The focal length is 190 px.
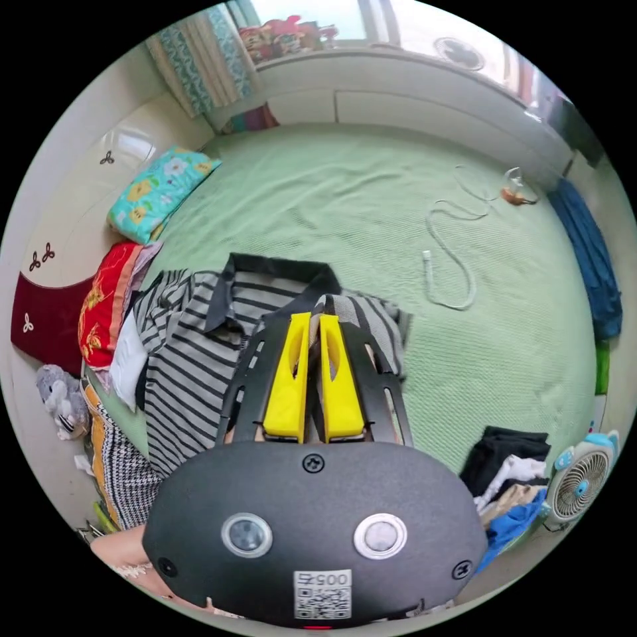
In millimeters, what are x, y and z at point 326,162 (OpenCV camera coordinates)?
(23, -522, 477)

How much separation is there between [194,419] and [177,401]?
6.0 centimetres

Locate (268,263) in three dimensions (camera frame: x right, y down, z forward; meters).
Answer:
(-0.092, -0.103, 0.315)

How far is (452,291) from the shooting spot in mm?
300

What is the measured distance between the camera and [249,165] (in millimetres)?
541

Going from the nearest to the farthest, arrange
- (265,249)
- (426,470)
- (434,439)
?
(426,470)
(434,439)
(265,249)

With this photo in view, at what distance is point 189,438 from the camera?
0.285m

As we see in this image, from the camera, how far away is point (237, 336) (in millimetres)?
320

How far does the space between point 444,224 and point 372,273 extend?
245 millimetres

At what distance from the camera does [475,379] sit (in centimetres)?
24.4

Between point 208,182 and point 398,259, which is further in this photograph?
point 208,182

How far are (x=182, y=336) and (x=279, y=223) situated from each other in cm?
34.5

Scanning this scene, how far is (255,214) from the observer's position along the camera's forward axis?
43.3 centimetres

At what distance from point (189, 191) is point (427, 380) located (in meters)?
1.018

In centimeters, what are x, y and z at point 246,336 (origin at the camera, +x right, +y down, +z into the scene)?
(-13.1, 2.6, 31.6)

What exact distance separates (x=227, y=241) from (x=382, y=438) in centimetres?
51.4

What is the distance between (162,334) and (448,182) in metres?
0.897

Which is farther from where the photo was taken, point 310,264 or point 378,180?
point 378,180

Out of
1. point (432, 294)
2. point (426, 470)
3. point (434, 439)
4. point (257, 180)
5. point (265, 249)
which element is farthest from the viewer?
point (257, 180)

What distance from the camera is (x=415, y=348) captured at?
28.1 cm

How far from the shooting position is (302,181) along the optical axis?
1.487 ft

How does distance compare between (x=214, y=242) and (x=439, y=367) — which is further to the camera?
(x=214, y=242)

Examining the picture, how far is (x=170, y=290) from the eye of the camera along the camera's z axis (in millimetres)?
374
